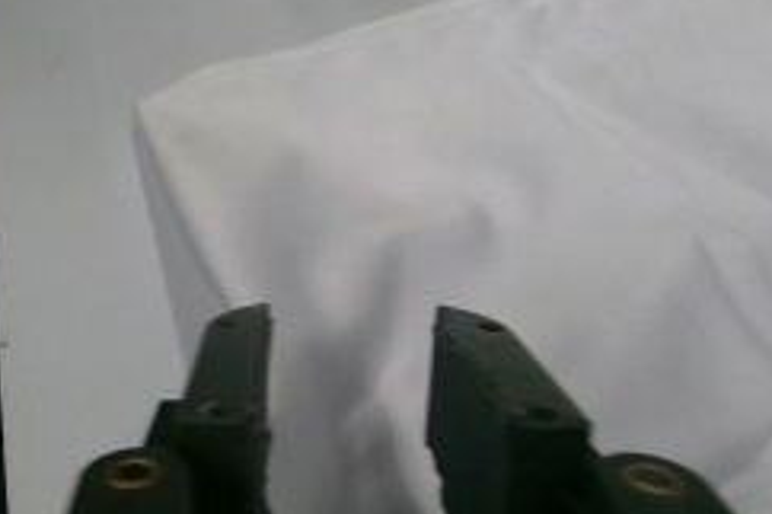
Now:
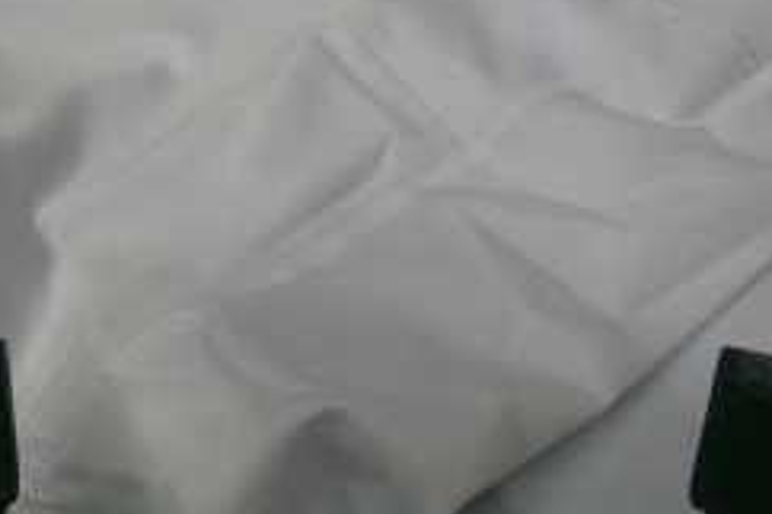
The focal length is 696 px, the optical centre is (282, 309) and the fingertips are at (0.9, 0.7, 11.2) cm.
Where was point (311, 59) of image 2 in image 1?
[688, 272]
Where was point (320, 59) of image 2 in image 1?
[700, 275]
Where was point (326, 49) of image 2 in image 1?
[710, 263]
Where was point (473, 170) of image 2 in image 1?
out of view
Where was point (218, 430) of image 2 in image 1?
out of view
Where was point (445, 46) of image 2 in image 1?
out of view
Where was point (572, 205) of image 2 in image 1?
out of view
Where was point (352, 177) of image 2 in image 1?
[725, 464]
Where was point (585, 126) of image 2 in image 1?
out of view
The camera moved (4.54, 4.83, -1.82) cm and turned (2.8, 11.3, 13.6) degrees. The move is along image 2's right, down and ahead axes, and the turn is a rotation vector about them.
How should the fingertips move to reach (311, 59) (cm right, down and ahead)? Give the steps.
Same point in image 1: (688, 272)
Lens distortion: small
Without the rotation = (688, 272) rotated by (-2.8, -11.3, -13.6) degrees = (507, 237)
Disparity in x = 507 − 311 = 196 px
Pixels from centre = 507 − 282 = 225 px
Depth = (focal length × move right − pixels from centre × move ahead) / disparity = (696 × 4.54 − 225 × (-1.82)) / 196 = (3159.84 − (-409.5)) / 196 = 3569.34 / 196 = 18.2 cm
Right of the camera = (x − centre x) × depth / focal length = (311 − 282) × 18.2 / 696 = 0.8 cm
Down from the camera = (y − centre y) × depth / focal length = (59 − 309) × 18.2 / 696 = -6.5 cm
Offset = (right, down, depth) − fingertips = (0.8, -6.5, 18.2) − (0.9, 0.7, 11.2) = (-0.1, -7.2, 7.0) cm
Is that point where the fingertips would close? no
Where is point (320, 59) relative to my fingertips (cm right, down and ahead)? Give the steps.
Same point in image 1: (700, 275)
Lens distortion: small
Without the rotation = (700, 275) rotated by (-2.8, -11.3, -13.6) degrees = (517, 237)
Disparity in x = 517 − 320 = 197 px
Pixels from centre = 517 − 282 = 235 px
Depth = (focal length × move right − pixels from centre × move ahead) / disparity = (696 × 4.54 − 235 × (-1.82)) / 197 = (3159.84 − (-427.7)) / 197 = 3587.54 / 197 = 18.2 cm
Right of the camera = (x − centre x) × depth / focal length = (320 − 282) × 18.2 / 696 = 1.0 cm
Down from the camera = (y − centre y) × depth / focal length = (59 − 309) × 18.2 / 696 = -6.5 cm
Offset = (right, down, depth) − fingertips = (1.0, -6.5, 18.2) − (0.9, 0.7, 11.2) = (0.1, -7.2, 7.0) cm
Is that point where the fingertips would close? no
